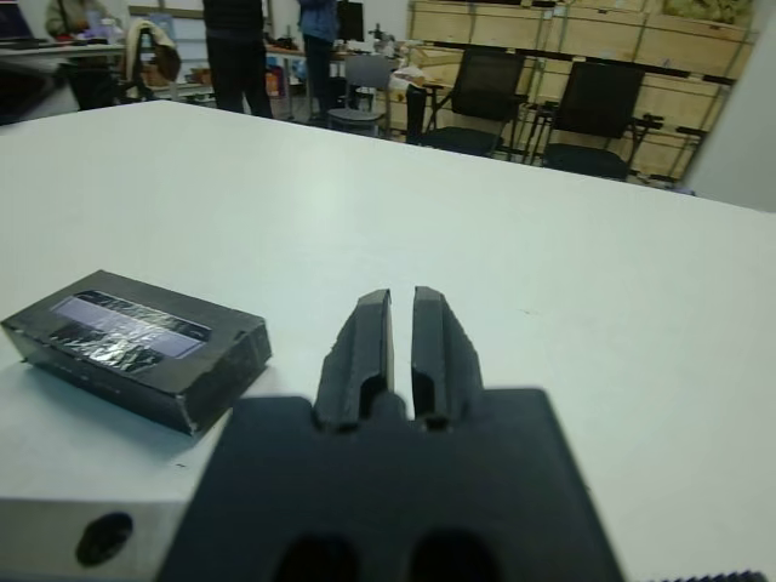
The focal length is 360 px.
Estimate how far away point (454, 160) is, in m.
0.56
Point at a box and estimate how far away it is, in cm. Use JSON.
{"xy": [171, 357], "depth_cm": 15.4}
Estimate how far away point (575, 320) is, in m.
0.25
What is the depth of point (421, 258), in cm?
30.0
